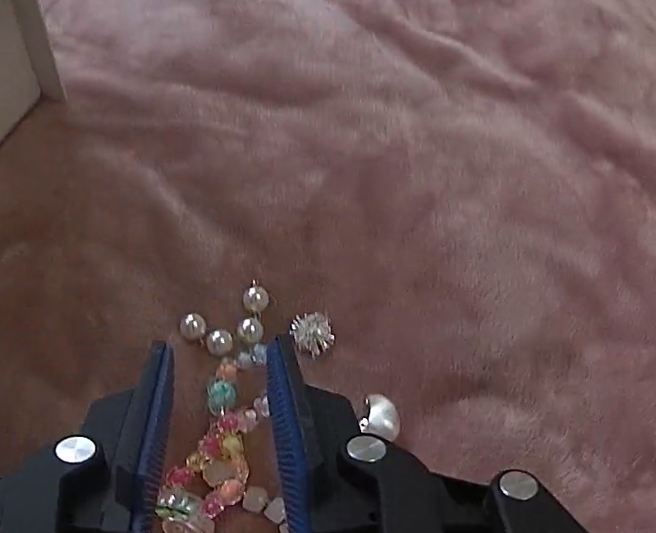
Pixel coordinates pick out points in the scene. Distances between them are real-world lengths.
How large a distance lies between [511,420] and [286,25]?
292mm

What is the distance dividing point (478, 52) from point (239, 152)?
19.7 cm

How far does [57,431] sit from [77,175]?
144 millimetres

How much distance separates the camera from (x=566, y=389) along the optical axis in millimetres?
211

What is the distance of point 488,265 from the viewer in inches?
9.61

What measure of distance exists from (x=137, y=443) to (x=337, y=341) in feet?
0.497

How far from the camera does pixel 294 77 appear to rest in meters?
0.306

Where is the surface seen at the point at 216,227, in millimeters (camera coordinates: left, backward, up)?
(55, -246, 19)

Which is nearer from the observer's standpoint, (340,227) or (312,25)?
(340,227)

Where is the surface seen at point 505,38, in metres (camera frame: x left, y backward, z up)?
(-0.138, -0.331, 0.161)

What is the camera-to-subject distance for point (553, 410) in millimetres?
206

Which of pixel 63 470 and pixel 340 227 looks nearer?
pixel 63 470

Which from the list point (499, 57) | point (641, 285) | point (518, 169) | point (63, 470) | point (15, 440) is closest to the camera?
point (63, 470)

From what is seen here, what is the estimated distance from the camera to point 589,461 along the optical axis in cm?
19.2

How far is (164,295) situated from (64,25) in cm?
25.5

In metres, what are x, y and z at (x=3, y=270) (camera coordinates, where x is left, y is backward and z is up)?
(0.161, -0.216, -0.005)

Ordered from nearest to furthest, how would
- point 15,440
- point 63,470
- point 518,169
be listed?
point 63,470, point 15,440, point 518,169

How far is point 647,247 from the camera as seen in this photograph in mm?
239

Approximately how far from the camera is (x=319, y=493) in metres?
0.076

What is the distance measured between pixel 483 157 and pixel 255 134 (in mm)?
134

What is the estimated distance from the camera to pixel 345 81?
1.009 ft

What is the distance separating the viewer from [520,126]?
300 mm

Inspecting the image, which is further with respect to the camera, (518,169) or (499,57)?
(499,57)
